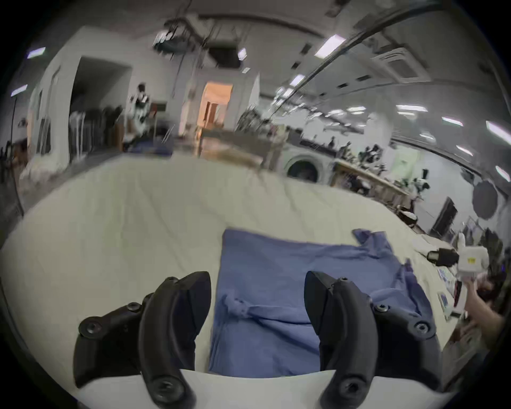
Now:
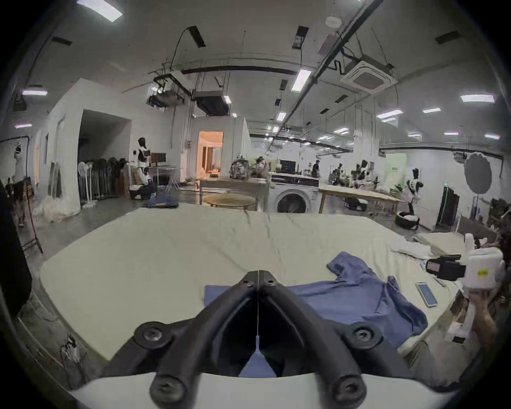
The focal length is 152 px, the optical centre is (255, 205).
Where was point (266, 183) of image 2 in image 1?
[279, 144]
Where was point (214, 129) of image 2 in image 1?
[223, 82]
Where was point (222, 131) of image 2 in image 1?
[232, 85]
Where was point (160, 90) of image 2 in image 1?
[168, 36]
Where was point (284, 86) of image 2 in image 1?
[306, 50]
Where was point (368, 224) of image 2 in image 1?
[386, 213]
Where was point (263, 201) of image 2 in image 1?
[270, 163]
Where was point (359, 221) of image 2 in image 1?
[378, 208]
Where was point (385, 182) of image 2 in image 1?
[391, 172]
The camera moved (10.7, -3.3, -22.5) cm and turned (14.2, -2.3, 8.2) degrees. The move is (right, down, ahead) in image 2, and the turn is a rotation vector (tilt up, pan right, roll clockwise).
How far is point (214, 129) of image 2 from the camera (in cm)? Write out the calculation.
Match in image 1: (223, 82)
Lens distortion: too large to triangulate
Depth by eye ≈ 601.7 cm
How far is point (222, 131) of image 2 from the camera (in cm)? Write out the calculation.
Match in image 1: (232, 85)
Lens distortion: too large to triangulate
Depth by eye ≈ 605.6 cm
